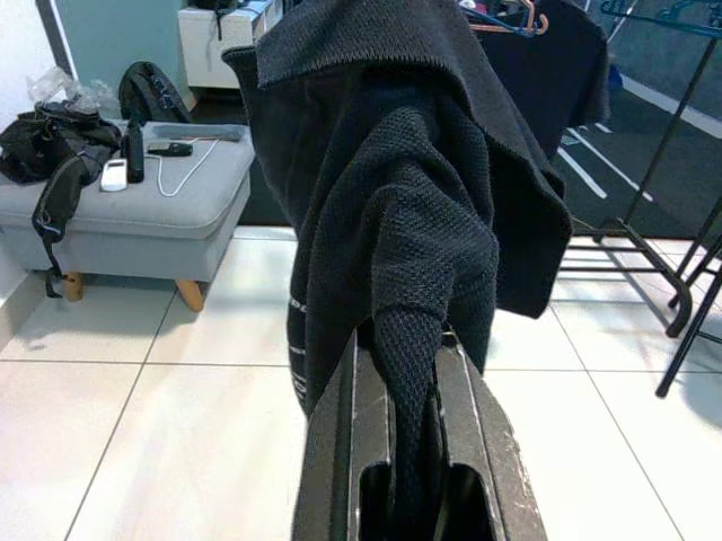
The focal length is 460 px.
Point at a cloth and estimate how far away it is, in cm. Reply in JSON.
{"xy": [410, 175], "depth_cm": 10.4}
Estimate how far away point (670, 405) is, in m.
1.088
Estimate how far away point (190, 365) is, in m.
1.033
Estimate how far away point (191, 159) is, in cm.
108.8
